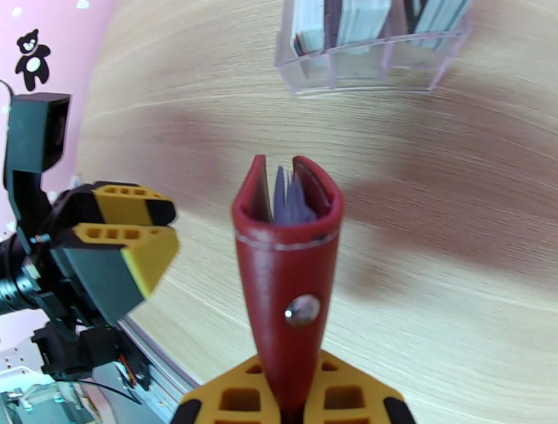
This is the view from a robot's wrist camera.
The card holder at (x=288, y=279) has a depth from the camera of 48 mm.
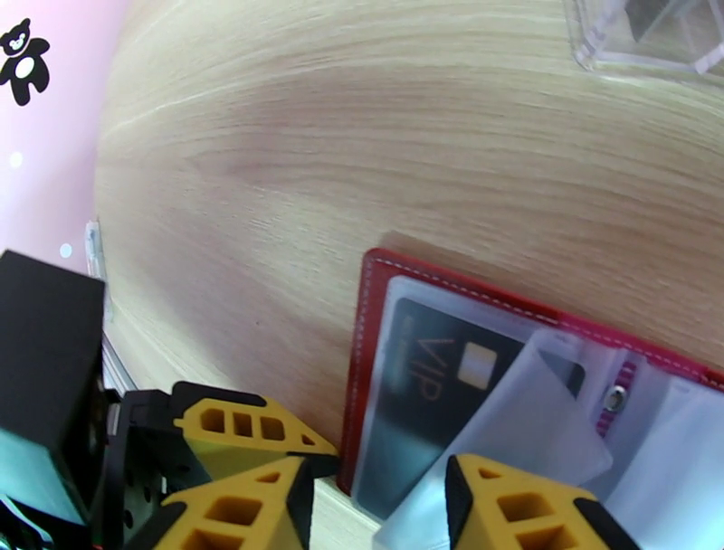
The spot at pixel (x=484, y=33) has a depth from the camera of 83 mm.
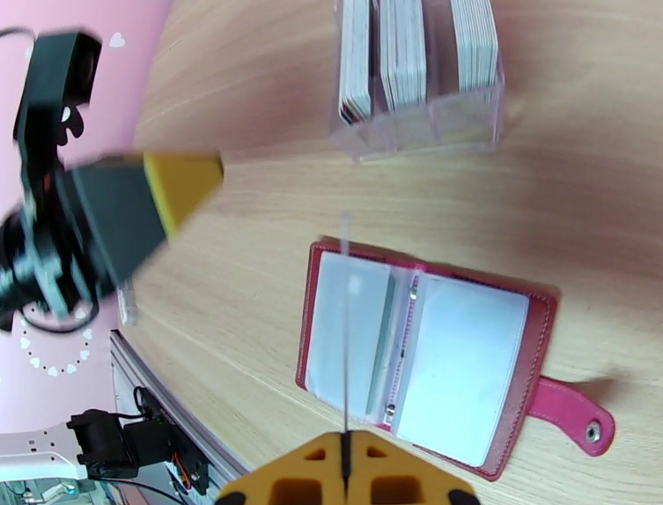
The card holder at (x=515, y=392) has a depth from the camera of 155 mm.
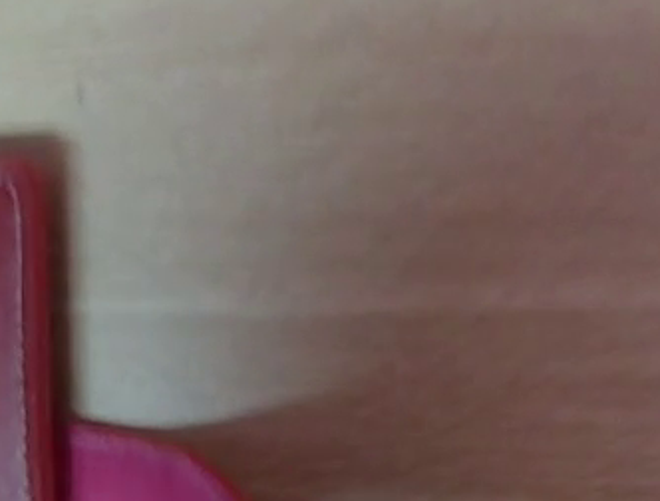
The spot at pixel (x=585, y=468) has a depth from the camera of 110 mm.
